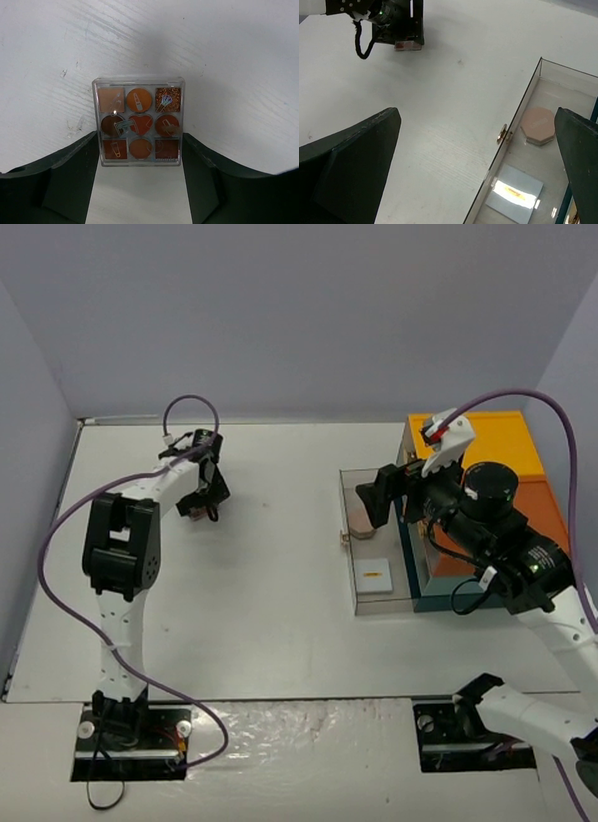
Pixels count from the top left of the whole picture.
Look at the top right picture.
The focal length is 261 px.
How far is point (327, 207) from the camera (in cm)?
7.9
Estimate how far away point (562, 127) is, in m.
0.135
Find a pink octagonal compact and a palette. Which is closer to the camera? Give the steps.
Pink octagonal compact: pixel (536, 125), depth ≈ 47.7 cm
Palette: pixel (407, 45), depth ≈ 61.0 cm
Compare the depths: 47.7 < 61.0
Closer to the camera: pink octagonal compact
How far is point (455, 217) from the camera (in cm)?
44.0
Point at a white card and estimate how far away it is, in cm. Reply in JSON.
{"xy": [514, 195], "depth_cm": 44.7}
